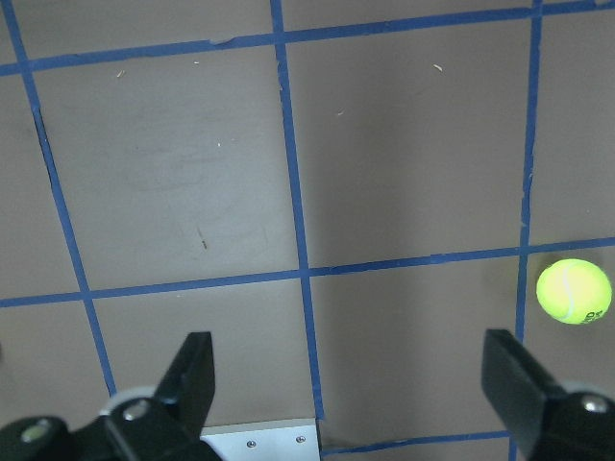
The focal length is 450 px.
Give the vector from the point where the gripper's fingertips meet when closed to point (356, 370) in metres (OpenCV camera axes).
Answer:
(0.036, 0.128, 0.371)

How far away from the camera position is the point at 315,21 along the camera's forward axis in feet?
1.352

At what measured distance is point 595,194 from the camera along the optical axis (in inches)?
18.57

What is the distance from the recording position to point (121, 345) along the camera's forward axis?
0.511 metres

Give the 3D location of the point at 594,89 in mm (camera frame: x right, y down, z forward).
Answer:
(273, -137, 439)

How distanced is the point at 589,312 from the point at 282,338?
31.9cm

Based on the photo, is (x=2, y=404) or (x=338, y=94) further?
(x=2, y=404)

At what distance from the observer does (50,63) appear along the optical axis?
416 mm

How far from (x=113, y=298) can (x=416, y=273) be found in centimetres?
33.3

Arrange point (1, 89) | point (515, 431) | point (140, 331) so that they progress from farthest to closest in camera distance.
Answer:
point (140, 331) > point (1, 89) > point (515, 431)

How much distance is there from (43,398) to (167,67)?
0.412 meters

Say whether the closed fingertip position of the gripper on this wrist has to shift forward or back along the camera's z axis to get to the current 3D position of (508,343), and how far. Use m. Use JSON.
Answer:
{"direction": "back", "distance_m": 0.030}

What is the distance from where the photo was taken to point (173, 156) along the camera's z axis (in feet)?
1.464

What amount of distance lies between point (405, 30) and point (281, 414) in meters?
0.448

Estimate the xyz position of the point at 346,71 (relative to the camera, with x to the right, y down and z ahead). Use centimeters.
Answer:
(2.9, -14.9, 42.6)

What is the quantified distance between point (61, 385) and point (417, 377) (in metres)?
0.419

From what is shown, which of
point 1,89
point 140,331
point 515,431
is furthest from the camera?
point 140,331

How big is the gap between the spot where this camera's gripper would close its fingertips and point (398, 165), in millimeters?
322

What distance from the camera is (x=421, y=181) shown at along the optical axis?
46.2 cm

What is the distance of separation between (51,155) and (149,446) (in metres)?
0.441

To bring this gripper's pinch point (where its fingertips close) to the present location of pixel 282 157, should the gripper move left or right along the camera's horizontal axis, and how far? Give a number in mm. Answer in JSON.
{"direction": "left", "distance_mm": 44}

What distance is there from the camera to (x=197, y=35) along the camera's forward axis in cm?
41.2

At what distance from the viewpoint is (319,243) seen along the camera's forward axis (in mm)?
479

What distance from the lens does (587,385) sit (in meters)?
0.545

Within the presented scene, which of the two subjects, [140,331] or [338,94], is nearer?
[338,94]

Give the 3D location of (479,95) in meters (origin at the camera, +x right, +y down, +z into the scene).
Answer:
(0.160, -0.130, 0.437)

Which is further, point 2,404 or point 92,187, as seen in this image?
point 2,404
